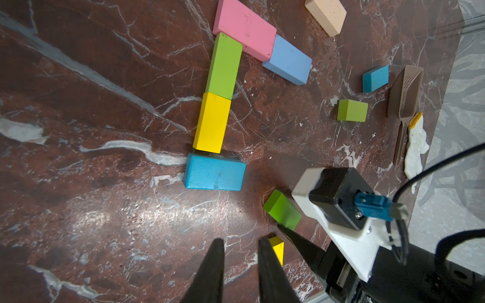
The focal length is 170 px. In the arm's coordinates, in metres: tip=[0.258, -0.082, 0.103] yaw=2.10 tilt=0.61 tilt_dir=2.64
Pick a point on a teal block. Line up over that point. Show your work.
Teal block: pixel (215, 172)
Going straight down, the gripper lands at: (194, 189)
Offset right in the image ≈ 0.017 m
Offset up in the image ≈ 0.019 m
Image right, in the arm's axes = (cos(yaw), sin(yaw)) = (cos(2.10), sin(2.10)) = (-0.505, 0.863)
Image up, in the arm's axes = (-sin(yaw), cos(yaw)) = (-0.863, -0.505)
Move = offset right · image right + offset up · image up = 0.017 · (-0.505, 0.863) + 0.019 · (-0.863, -0.505) = (-0.025, 0.005) m
Goal = tip + move = (0.258, -0.082) + (-0.025, 0.005) = (0.233, -0.077) m
Distance to move = √((-0.025)² + 0.005²) = 0.025 m
Lined up already (within 0.02 m)? 0.025 ≥ 0.02, so no
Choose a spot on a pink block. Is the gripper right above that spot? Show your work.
Pink block: pixel (243, 29)
Going straight down, the gripper lands at: (194, 189)
Offset right in the image ≈ 0.048 m
Offset up in the image ≈ 0.145 m
Image right, in the arm's axes = (cos(yaw), sin(yaw)) = (cos(2.10), sin(2.10)) = (-0.505, 0.863)
Image up, in the arm's axes = (-sin(yaw), cos(yaw)) = (-0.863, -0.505)
Move = offset right · image right + offset up · image up = 0.048 · (-0.505, 0.863) + 0.145 · (-0.863, -0.505) = (-0.149, -0.032) m
Goal = tip + move = (0.258, -0.082) + (-0.149, -0.032) = (0.109, -0.114) m
Distance to move = √((-0.149)² + (-0.032)²) = 0.152 m
Lined up (within 0.02 m)? 0.152 ≥ 0.02, so no
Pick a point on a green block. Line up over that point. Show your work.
Green block: pixel (224, 65)
Going straight down, the gripper lands at: (194, 189)
Offset right in the image ≈ 0.029 m
Offset up in the image ≈ 0.113 m
Image right, in the arm's axes = (cos(yaw), sin(yaw)) = (cos(2.10), sin(2.10)) = (-0.505, 0.863)
Image up, in the arm's axes = (-sin(yaw), cos(yaw)) = (-0.863, -0.505)
Move = offset right · image right + offset up · image up = 0.029 · (-0.505, 0.863) + 0.113 · (-0.863, -0.505) = (-0.112, -0.032) m
Goal = tip + move = (0.258, -0.082) + (-0.112, -0.032) = (0.146, -0.114) m
Distance to move = √((-0.112)² + (-0.032)²) = 0.116 m
Lined up already (within 0.02 m)? 0.116 ≥ 0.02, so no
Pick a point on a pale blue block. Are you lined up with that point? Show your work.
Pale blue block: pixel (287, 60)
Going straight down, the gripper lands at: (194, 189)
Offset right in the image ≈ 0.104 m
Offset up in the image ≈ 0.127 m
Image right, in the arm's axes = (cos(yaw), sin(yaw)) = (cos(2.10), sin(2.10)) = (-0.505, 0.863)
Image up, in the arm's axes = (-sin(yaw), cos(yaw)) = (-0.863, -0.505)
Move = offset right · image right + offset up · image up = 0.104 · (-0.505, 0.863) + 0.127 · (-0.863, -0.505) = (-0.162, 0.026) m
Goal = tip + move = (0.258, -0.082) + (-0.162, 0.026) = (0.096, -0.056) m
Distance to move = √((-0.162)² + 0.026²) = 0.164 m
Lined up (within 0.02 m)? 0.164 ≥ 0.02, so no
